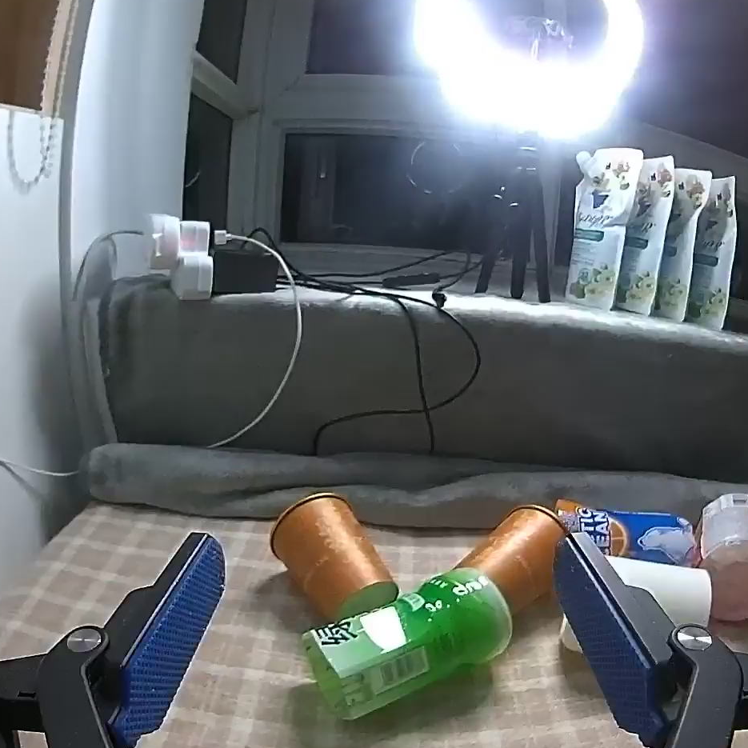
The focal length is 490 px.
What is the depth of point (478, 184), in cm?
110.9
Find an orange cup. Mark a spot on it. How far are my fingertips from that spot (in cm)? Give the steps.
Where the fingertips would meet: pixel (388, 535), depth ≈ 13.1 cm
Orange cup: pixel (320, 540), depth ≈ 32.7 cm
Forward = object depth - fingertip depth = 32.7 - 13.1 = 19.6 cm
Right of the fingertips ≈ -4.7 cm
Down from the fingertips ≈ 5.7 cm
Distance = sqrt(forward^2 + right^2 + down^2) = sqrt(19.6^2 + (-4.7)^2 + 5.7^2) = 20.9 cm
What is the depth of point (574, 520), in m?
0.361
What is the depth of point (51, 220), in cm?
38.8
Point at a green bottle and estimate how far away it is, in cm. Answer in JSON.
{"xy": [369, 659], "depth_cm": 23.8}
